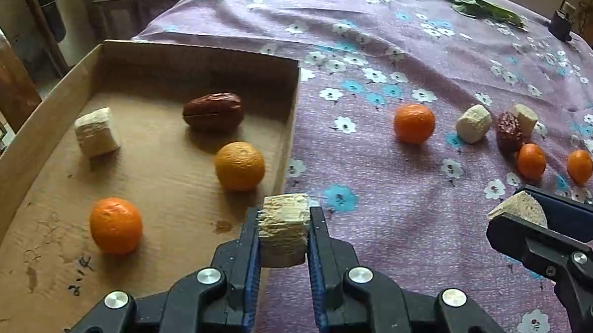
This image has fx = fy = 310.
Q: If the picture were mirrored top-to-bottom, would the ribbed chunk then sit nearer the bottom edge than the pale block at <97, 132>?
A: no
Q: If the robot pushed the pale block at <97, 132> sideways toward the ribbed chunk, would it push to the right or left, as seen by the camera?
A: right
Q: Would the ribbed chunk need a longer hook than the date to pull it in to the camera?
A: no
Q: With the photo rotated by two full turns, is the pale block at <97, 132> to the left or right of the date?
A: left
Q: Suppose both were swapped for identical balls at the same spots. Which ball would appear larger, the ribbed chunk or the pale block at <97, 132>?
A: the ribbed chunk
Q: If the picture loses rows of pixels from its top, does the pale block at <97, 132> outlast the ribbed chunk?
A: no
